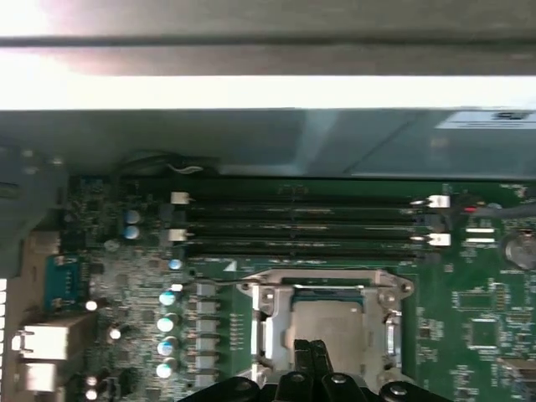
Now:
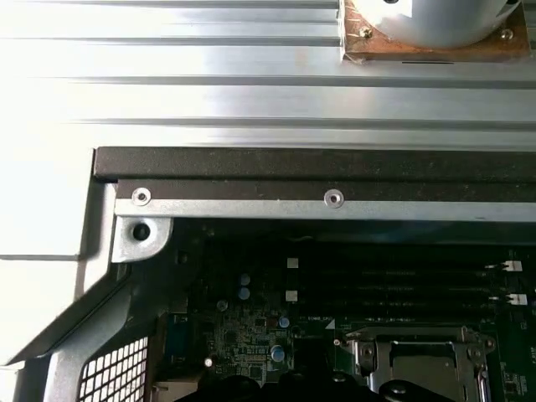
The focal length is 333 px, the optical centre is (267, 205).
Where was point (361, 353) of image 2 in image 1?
[260, 298]
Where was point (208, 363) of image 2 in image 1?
[92, 306]
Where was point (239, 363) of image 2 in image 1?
[131, 307]
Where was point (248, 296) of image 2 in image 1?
[136, 236]
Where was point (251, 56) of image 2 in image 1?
out of view
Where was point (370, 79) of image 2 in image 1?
out of view
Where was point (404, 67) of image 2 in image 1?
out of view
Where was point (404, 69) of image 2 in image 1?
out of view
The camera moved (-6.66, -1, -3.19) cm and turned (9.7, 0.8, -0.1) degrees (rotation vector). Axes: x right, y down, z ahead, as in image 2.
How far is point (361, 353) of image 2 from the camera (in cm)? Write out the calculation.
Match in image 1: (260, 298)
Lens distortion: small
With the camera's turn undone = (260, 298) rotated by (-9.7, -0.8, 0.1) degrees = (255, 362)
Shift in x = 255 - 361 = -106 px
Pixels from centre = 255 - 267 = -12 px
Depth = (focal length * move right - pixels from centre * move ahead) / shift = (333 * (-6.66) - (-12) * (-3.19)) / (-106) = (-2217.78 - 38.28) / (-106) = -2256.06 / (-106) = 21.3 cm
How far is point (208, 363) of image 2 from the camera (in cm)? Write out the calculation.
Match in image 1: (92, 306)
Lens distortion: small
With the camera's turn undone = (92, 306) rotated by (-9.7, -0.8, 0.1) degrees = (73, 372)
Shift in x = 73 - 208 = -135 px
Pixels from centre = 73 - 267 = -194 px
Depth = (focal length * move right - pixels from centre * move ahead) / shift = (333 * (-6.66) - (-194) * (-3.19)) / (-135) = (-2217.78 - 618.86) / (-135) = -2836.64 / (-135) = 21.0 cm
